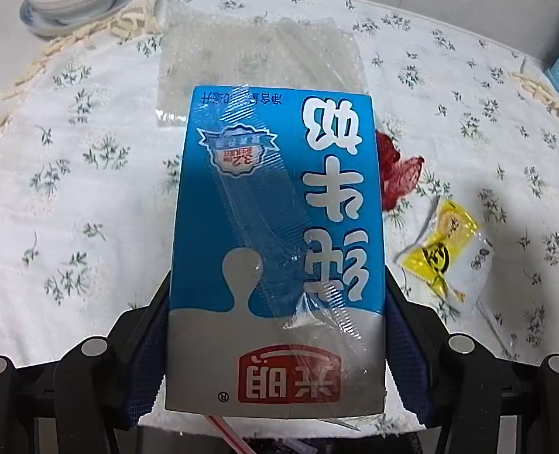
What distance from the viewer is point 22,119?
29.1 cm

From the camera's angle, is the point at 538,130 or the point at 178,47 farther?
the point at 538,130

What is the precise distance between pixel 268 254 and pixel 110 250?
21.1cm

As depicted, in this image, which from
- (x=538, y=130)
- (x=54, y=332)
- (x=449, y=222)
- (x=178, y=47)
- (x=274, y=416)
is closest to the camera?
(x=274, y=416)

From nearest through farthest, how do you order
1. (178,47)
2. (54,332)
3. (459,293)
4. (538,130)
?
(54,332) < (459,293) < (178,47) < (538,130)

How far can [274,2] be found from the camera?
42.5cm

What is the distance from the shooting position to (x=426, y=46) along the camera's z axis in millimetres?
437

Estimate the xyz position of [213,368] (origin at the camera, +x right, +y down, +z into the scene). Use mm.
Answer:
(-18, 40, 95)

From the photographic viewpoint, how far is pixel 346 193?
0.11m

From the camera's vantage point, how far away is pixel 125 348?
0.260 feet

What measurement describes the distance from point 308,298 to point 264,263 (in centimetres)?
1.6

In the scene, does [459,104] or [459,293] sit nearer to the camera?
[459,293]

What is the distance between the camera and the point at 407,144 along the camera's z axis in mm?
353

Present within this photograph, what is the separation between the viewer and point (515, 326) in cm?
28.7

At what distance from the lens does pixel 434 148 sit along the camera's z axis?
35.7cm

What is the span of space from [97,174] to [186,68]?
152 millimetres

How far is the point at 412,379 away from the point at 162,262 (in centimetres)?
22.8

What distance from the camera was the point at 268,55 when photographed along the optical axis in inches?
14.81

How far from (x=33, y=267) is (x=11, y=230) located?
4.6cm

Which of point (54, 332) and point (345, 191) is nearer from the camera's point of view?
point (345, 191)

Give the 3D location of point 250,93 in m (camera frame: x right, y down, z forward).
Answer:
(-0.010, -0.045, 0.115)

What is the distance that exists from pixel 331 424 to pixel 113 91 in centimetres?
37.0

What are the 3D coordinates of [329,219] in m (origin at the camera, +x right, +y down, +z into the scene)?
(0.015, -0.002, 0.106)
